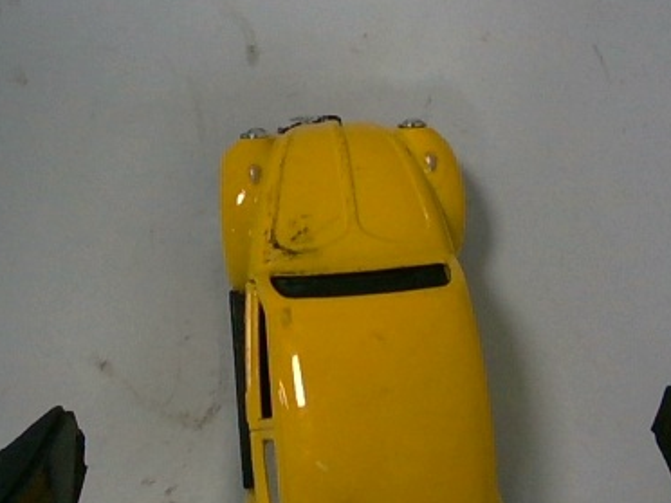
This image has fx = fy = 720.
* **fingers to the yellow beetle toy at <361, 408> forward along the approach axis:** 0.8 cm.
